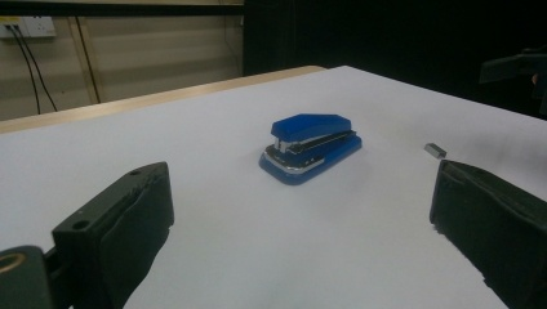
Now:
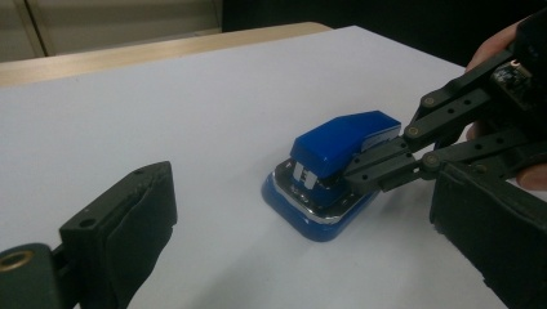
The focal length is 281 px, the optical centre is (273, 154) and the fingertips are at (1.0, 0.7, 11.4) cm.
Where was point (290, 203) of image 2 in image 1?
[275, 165]
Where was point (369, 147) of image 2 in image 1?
[326, 132]
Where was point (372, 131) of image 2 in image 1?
[326, 122]
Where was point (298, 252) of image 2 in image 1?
[277, 194]
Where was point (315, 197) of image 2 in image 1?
[289, 160]
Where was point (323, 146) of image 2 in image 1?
[288, 125]
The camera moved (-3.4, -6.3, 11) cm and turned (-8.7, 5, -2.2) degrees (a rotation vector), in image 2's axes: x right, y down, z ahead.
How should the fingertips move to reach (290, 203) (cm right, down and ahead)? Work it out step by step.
In image 1: (275, 165)
Lens distortion: small
Corrected for the turn = (275, 165) rotated by (8.7, -5, 2.2) degrees = (251, 122)
Disparity in y = 122 − 203 = -81 px
Pixels from centre = 122 − 154 = -32 px
Depth = (focal length × move down − pixels from centre × move ahead) / disparity = (281 × (-6.3) − (-32) × 11) / (-81) = (-1770.3 − (-352)) / (-81) = -1418.3 / (-81) = 17.5 cm
Right of the camera = (x − centre x) × depth / focal length = (290 − 273) × 17.5 / 281 = 1.1 cm
Down from the camera = (y − centre y) × depth / focal length = (203 − 154) × 17.5 / 281 = 3.1 cm
Offset = (right, down, depth) − fingertips = (1.1, 3.1, 17.5) − (1.0, 0.7, 11.4) = (0.1, 2.4, 6.1) cm
Would closing now pinch that exact spot? no
